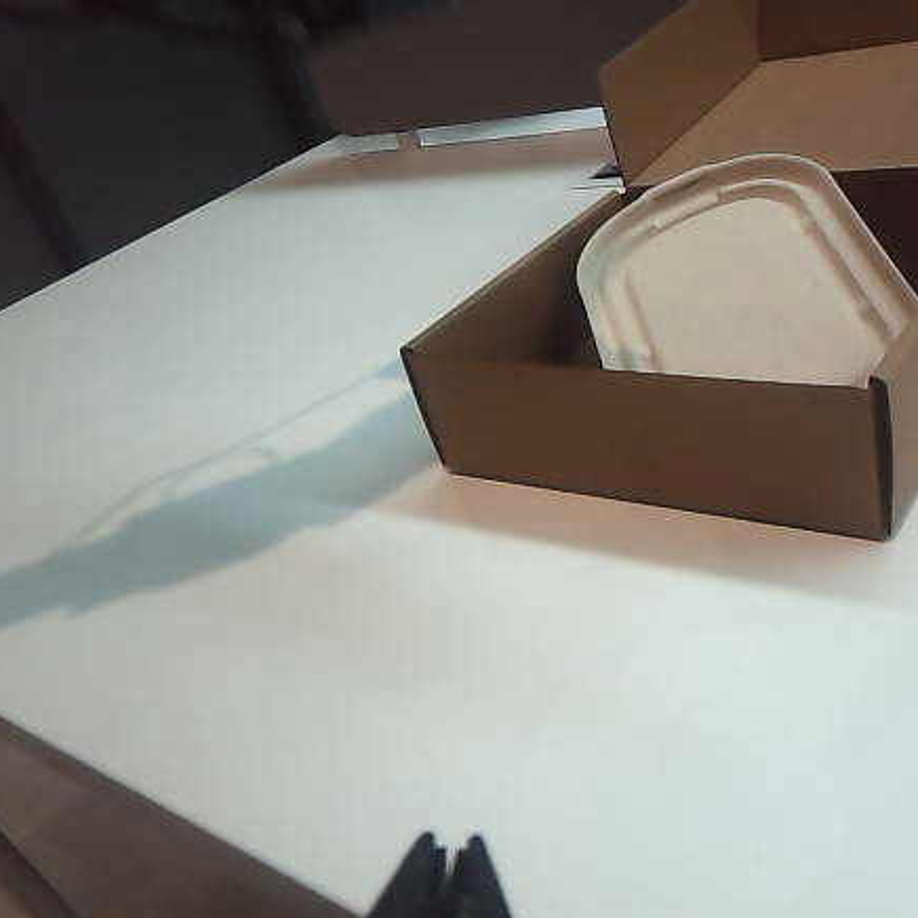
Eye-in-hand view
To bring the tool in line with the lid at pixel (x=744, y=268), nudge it right.
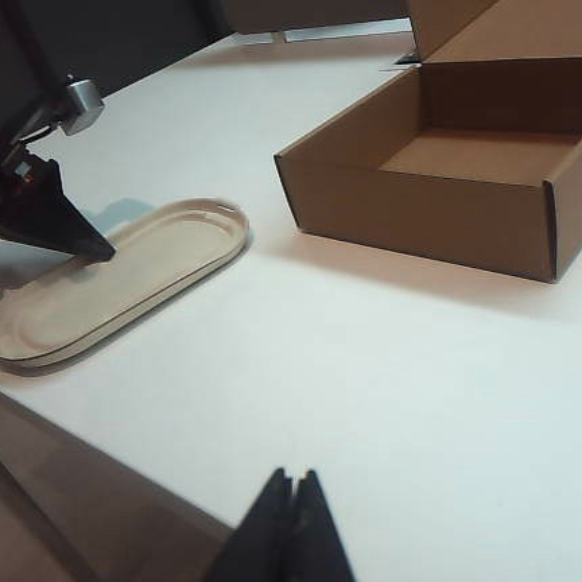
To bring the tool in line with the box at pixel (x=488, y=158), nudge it right.
